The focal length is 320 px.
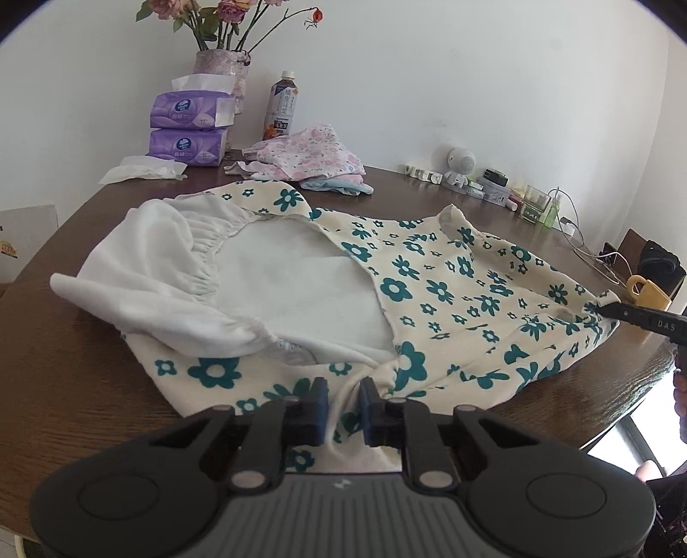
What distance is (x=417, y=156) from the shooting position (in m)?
0.827

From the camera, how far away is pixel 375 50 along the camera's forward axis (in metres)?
0.606

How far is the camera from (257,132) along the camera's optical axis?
68.0 cm

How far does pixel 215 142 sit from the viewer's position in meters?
0.468

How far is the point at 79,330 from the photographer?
0.162m

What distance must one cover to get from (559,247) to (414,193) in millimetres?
445

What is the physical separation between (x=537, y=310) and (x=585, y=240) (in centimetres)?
137.9

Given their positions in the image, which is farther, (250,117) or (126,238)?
(250,117)

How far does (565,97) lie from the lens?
0.752 metres

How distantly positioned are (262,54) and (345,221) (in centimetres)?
57.6

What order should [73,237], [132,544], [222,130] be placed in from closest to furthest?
[132,544]
[73,237]
[222,130]

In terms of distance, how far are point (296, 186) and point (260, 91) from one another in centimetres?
37.6

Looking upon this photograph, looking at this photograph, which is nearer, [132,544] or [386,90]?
[132,544]

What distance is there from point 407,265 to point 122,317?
26.4 centimetres

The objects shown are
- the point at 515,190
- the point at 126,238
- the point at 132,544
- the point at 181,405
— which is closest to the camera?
the point at 132,544

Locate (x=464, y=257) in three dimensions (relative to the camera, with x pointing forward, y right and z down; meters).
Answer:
(0.376, 0.151, -0.067)

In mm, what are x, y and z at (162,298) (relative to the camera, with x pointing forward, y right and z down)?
(159, -101, -7)

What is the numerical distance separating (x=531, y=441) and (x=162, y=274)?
0.239m

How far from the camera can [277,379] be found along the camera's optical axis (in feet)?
0.548

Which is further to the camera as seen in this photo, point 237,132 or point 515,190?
point 515,190

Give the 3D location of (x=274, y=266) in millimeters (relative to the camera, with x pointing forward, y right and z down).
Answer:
(270, -60, -38)

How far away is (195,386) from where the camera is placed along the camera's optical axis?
0.148 meters

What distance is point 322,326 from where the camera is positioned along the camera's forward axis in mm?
216
